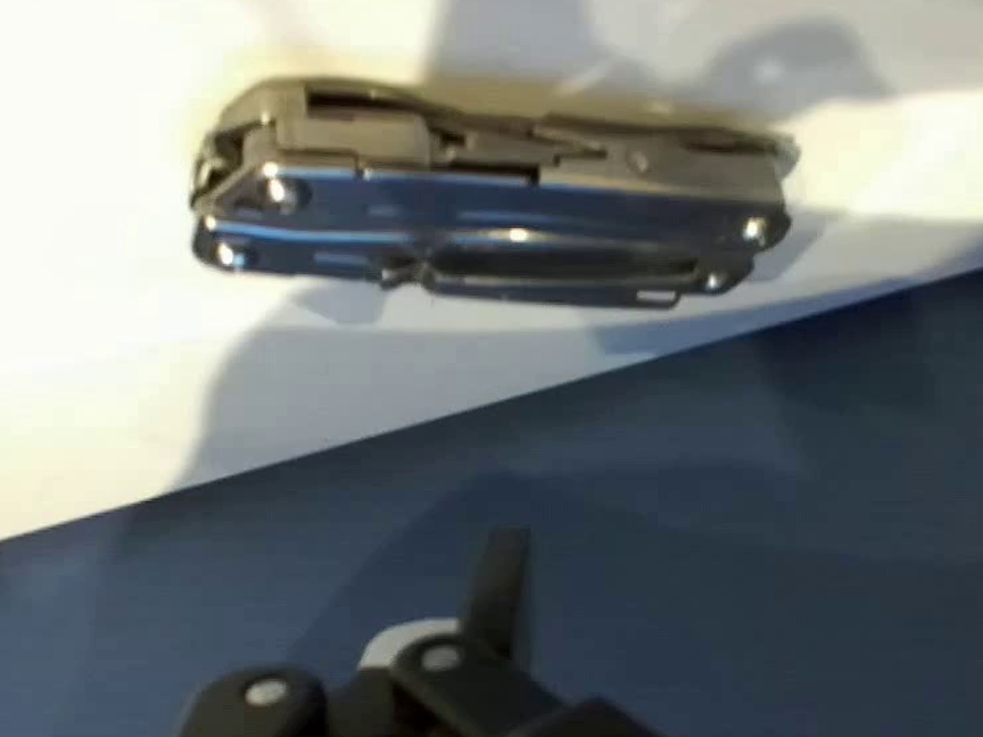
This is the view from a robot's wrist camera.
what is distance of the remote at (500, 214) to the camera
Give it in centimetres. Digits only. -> 15.6
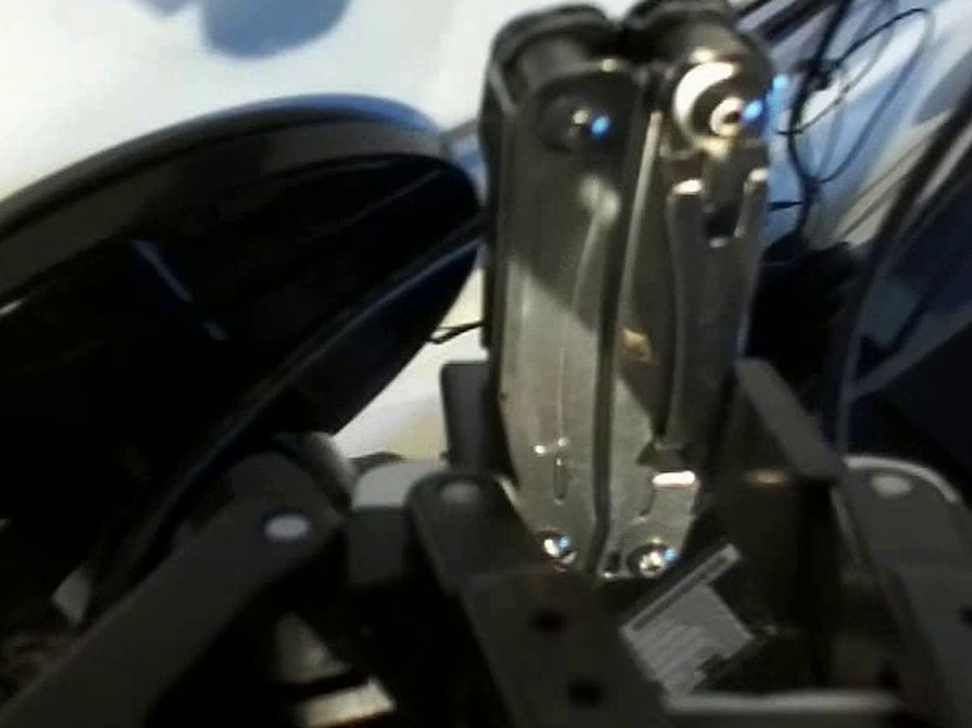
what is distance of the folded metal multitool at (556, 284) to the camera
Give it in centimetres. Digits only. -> 14.7
